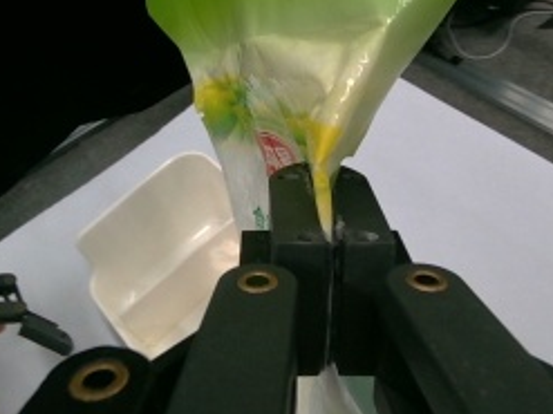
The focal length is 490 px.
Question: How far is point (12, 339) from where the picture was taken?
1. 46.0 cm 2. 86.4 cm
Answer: 1.

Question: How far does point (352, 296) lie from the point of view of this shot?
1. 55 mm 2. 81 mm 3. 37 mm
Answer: 2.

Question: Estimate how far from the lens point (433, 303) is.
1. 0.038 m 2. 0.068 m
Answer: 2.

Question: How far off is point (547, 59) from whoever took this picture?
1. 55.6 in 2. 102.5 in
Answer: 1.

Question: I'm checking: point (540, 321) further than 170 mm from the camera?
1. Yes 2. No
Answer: 1.

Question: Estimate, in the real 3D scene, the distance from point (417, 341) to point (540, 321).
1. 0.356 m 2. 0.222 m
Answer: 1.

